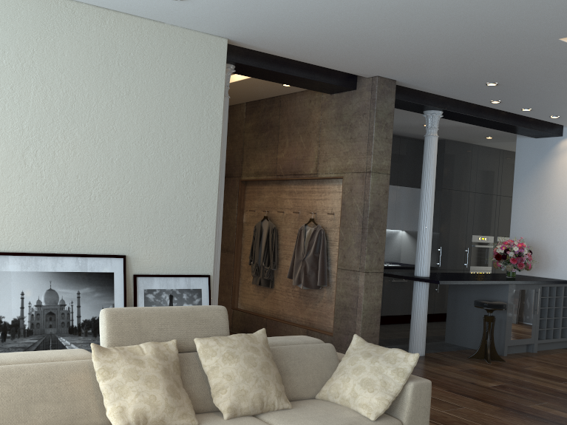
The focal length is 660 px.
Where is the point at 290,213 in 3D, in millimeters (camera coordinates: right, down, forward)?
(77, 10, 7824)

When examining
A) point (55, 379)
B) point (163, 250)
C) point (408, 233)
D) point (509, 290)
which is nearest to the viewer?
point (55, 379)

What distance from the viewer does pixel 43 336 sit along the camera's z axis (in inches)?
180

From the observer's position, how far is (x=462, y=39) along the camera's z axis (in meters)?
5.29

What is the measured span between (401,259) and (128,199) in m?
7.17

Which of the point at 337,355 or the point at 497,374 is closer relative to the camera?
the point at 337,355

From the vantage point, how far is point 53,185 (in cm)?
471

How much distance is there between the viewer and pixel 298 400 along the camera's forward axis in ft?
13.1

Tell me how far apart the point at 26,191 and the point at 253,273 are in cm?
398

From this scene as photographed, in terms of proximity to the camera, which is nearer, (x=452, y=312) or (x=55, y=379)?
(x=55, y=379)

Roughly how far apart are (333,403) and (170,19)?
3.14m

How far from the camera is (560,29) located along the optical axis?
4.93 meters

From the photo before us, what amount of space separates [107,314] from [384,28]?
10.1 ft

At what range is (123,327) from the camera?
348 centimetres

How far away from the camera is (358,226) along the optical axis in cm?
675

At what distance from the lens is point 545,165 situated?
9416mm

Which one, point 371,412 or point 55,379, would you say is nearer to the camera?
point 55,379

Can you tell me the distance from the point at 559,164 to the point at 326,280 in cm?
419

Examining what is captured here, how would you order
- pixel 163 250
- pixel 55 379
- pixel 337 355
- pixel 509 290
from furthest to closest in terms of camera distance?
pixel 509 290 → pixel 163 250 → pixel 337 355 → pixel 55 379

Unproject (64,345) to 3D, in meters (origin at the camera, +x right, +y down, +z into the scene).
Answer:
(-1.59, 0.96, 4.65)

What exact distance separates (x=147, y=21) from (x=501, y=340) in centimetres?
577

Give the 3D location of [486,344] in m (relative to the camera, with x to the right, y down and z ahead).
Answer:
(2.38, 1.55, 7.83)

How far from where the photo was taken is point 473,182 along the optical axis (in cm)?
1128
